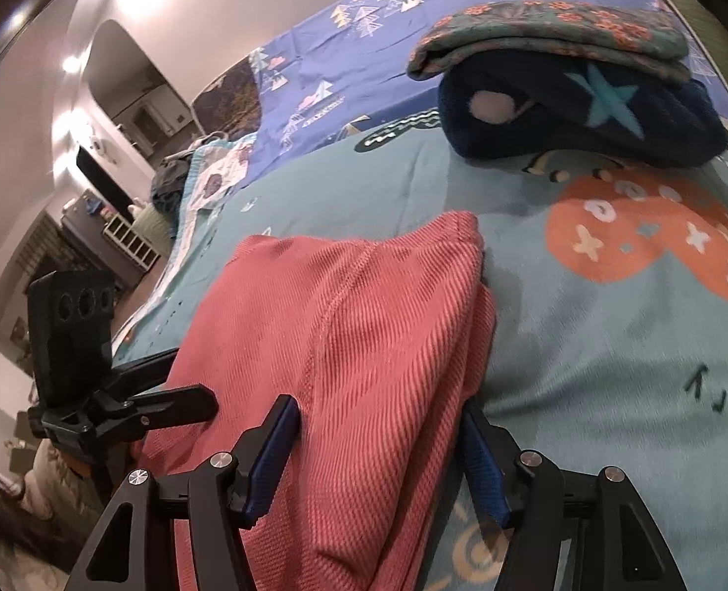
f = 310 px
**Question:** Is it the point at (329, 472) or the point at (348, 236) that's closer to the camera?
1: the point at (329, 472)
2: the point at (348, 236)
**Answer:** 1

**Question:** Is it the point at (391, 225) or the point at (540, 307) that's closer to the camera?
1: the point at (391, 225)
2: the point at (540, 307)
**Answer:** 2

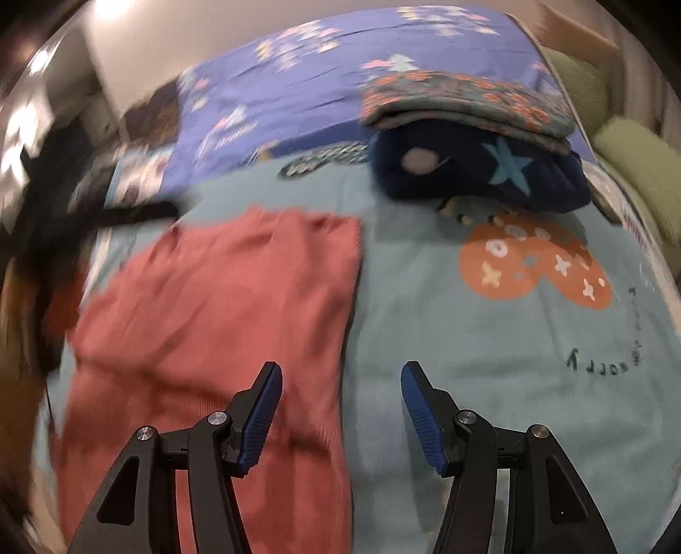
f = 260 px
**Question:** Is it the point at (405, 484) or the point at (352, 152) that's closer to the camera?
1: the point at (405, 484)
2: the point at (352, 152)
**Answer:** 1

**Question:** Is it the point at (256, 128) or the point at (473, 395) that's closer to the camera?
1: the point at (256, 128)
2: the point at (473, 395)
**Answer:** 2

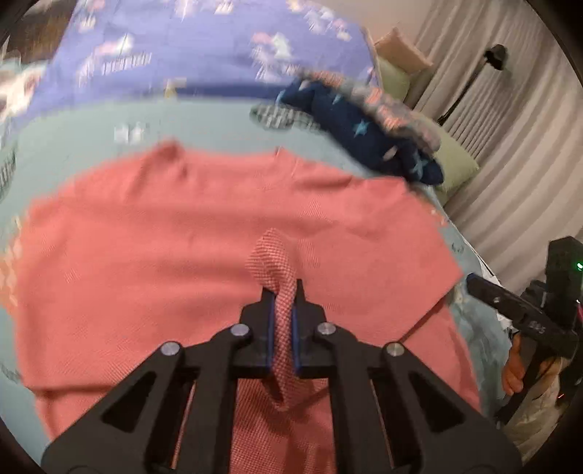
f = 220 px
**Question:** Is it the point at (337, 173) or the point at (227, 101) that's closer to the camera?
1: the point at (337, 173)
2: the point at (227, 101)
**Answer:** 1

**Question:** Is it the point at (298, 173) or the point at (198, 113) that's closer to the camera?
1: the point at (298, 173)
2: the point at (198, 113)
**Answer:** 1

